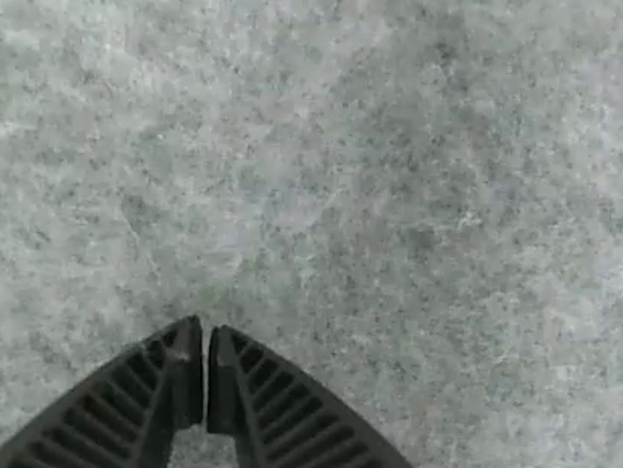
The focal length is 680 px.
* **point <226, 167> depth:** 5.4 in.
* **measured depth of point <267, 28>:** 5.5 in.
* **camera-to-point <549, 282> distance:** 6.0 in.
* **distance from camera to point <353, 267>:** 5.6 in.
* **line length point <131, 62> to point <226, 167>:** 1.1 in.
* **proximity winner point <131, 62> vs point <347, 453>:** Point <347, 453>.
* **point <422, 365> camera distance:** 5.7 in.
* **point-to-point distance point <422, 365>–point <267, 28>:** 3.0 in.
